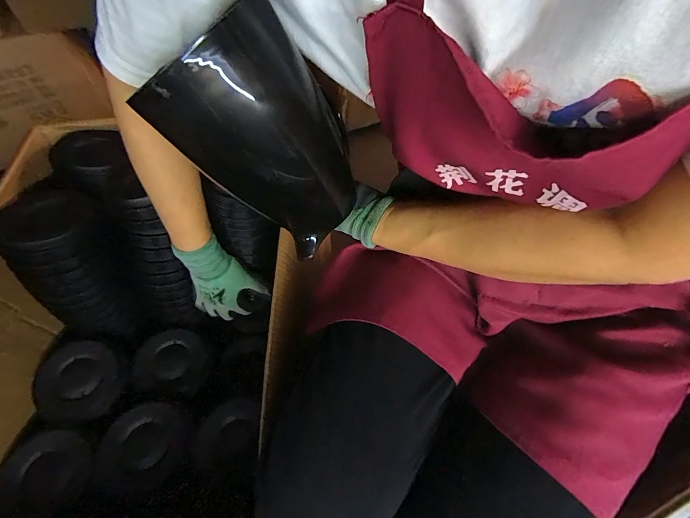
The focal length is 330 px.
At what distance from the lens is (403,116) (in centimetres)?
24.0

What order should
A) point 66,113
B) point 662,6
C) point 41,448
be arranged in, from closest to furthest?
point 662,6, point 41,448, point 66,113

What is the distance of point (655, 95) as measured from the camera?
13.4 cm

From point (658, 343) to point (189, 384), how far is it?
57.7 cm

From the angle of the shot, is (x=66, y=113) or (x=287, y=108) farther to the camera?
(x=66, y=113)

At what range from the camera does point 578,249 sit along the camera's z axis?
22.6cm

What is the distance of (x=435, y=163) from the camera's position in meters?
0.259

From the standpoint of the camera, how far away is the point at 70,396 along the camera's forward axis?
49.3cm

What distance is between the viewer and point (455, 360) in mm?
323

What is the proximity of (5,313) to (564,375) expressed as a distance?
2.250 feet

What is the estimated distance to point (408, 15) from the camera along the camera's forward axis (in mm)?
177

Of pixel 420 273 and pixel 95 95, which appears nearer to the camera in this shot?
pixel 420 273

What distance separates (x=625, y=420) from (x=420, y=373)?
152 mm

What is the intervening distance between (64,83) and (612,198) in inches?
62.81

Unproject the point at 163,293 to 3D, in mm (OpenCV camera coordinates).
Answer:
(-287, 55, 530)

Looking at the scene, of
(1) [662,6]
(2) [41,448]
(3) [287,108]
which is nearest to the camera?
(1) [662,6]

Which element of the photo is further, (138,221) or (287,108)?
(138,221)

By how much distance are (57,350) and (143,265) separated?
198 mm

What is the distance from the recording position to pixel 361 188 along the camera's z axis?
1.226ft

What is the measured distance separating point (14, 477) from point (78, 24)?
4.824ft

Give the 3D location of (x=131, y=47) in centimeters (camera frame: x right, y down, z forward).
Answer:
(-17.6, -17.4, 27.4)

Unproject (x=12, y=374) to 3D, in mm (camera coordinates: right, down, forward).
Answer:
(-482, 167, 484)

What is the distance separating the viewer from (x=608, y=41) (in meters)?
0.132
